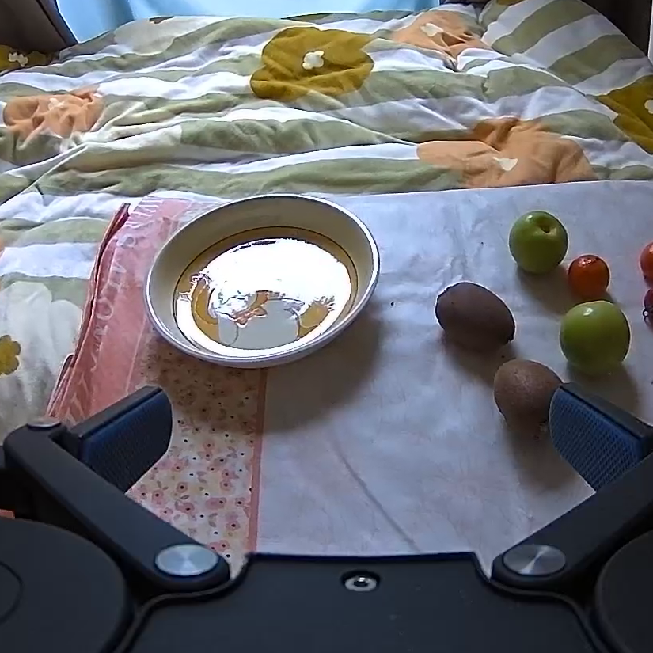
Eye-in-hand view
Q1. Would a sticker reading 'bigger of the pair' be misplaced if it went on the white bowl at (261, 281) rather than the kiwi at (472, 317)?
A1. no

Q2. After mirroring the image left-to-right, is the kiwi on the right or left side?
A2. left

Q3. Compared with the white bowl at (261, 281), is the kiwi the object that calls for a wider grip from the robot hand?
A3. no

